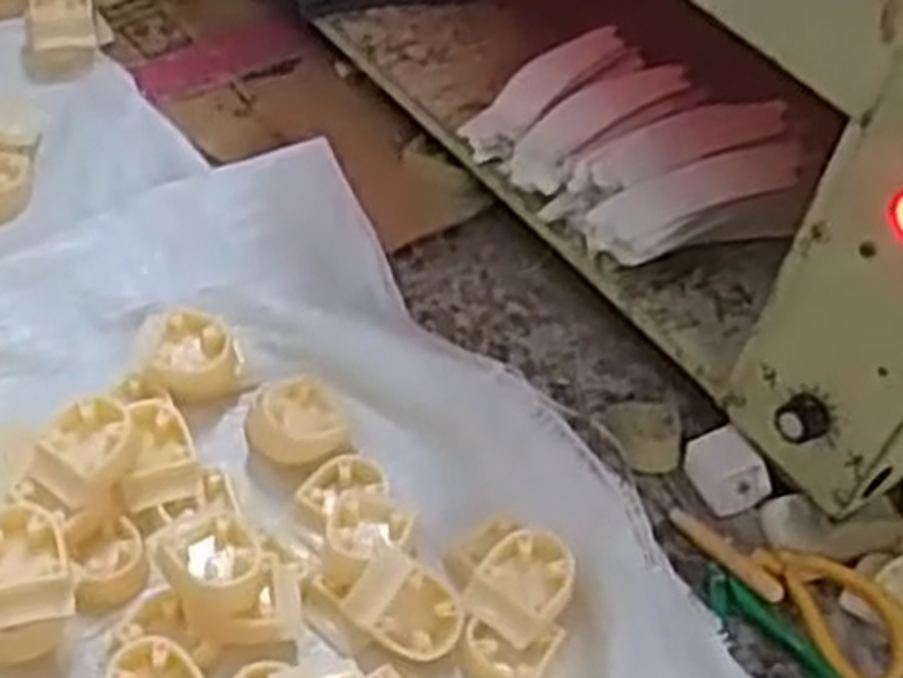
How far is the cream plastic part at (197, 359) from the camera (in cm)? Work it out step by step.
Endpoints: (138, 361), (244, 362)
True size ≈ 6.5 cm
Size in pixels = sqrt((244 - 138)^2 + (362 - 361)^2) = 106 px
Focal length ≈ 1280 px
Depth = focal length * true size / size in pixels = 1280 * 6.5 / 106 = 78.5 cm
